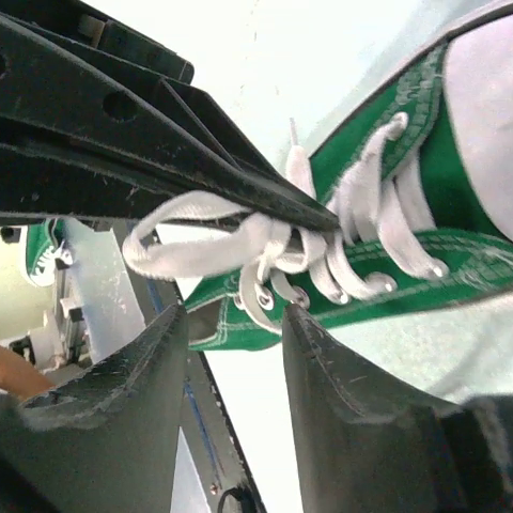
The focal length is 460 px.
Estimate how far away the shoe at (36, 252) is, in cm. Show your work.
Physical size ≈ 8.8 cm
Edges: (21, 252), (61, 253)
Size in the image = sqrt((61 - 21)^2 + (253 - 252)^2) = 40 px
Distance from the camera = focal length * physical size / size in the image = 460 * 8.8 / 40 = 101.2 cm
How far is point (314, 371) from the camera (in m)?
0.09
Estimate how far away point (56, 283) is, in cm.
105.8
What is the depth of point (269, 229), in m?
0.15
